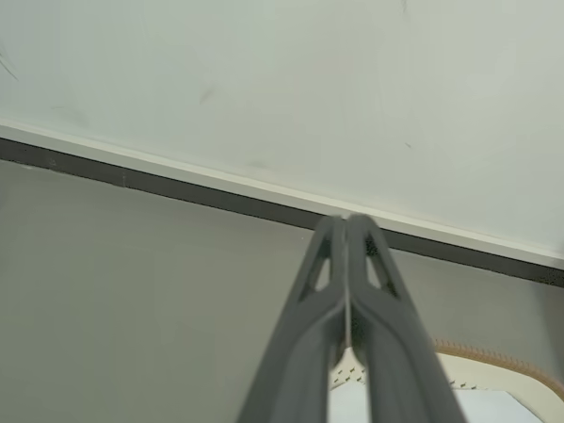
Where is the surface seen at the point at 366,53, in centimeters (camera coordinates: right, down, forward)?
(10.3, -19.2, 54.0)

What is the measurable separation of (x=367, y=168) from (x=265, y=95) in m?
0.180

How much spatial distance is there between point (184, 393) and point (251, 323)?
0.392ft

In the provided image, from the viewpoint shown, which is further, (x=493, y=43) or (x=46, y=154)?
(x=46, y=154)

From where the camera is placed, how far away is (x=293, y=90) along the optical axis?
58.8 centimetres

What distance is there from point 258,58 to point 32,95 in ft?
1.045

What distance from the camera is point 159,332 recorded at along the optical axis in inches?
22.92

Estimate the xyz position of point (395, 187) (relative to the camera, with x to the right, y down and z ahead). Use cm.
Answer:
(17.2, -3.6, 67.6)

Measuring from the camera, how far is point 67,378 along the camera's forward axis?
52.3cm

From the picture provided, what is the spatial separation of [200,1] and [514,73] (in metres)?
0.385

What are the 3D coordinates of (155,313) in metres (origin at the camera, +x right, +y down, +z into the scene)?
(-0.155, 0.126, 0.598)

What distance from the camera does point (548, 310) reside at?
0.729m

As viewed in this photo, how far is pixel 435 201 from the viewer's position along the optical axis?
2.245ft

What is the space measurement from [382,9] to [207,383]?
47.3cm

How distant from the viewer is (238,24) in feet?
1.768

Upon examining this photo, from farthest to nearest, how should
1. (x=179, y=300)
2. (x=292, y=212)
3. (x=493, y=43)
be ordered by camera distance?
(x=292, y=212)
(x=179, y=300)
(x=493, y=43)

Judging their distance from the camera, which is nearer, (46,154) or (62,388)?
(62,388)

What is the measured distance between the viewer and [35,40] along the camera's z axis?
0.590m

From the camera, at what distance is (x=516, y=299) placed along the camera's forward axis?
733mm

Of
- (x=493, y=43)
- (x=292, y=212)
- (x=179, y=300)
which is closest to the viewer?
(x=493, y=43)

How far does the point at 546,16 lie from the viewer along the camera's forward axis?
0.477 meters

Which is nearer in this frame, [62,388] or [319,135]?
[62,388]

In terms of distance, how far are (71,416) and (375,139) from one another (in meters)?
0.479
